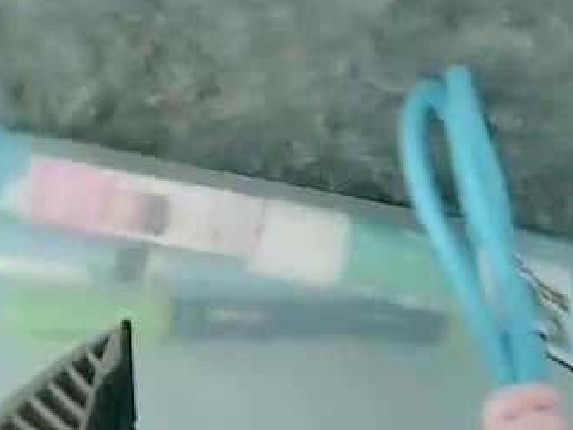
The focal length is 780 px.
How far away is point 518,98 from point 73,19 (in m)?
0.117

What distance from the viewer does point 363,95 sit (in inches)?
8.24

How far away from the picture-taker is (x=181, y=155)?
8.32 inches

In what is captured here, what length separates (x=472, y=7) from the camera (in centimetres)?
20.4

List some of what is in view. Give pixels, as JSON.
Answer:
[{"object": "stationery", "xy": [188, 227]}]

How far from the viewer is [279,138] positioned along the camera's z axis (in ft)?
0.693

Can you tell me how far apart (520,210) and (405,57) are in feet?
0.176

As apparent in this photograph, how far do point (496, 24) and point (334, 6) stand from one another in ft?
0.135

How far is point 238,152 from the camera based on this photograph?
0.695 ft

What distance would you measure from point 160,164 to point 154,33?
0.033 m

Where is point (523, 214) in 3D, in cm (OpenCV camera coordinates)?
(6.5, 0.0, 22.1)

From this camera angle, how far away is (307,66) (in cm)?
20.6

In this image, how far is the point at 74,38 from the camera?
201 mm

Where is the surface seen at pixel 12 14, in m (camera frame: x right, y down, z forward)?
(-0.070, -0.052, 0.199)

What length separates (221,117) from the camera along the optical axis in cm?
20.9
